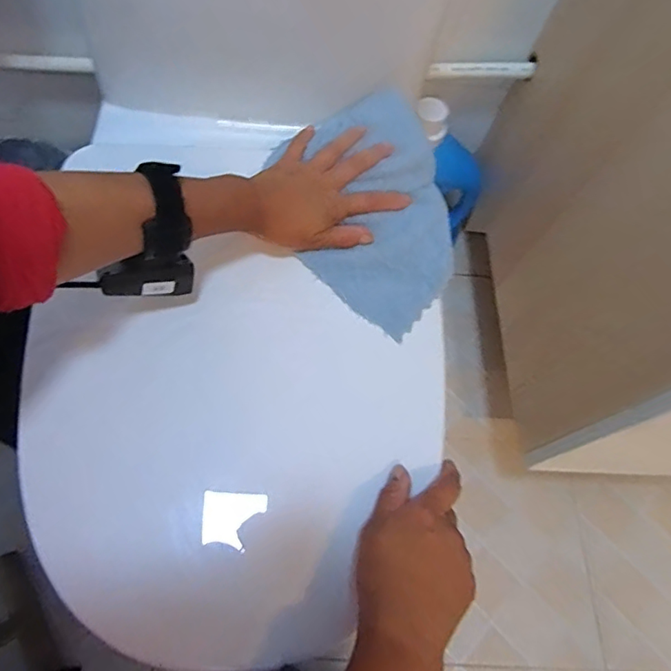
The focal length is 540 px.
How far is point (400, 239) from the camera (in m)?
0.464
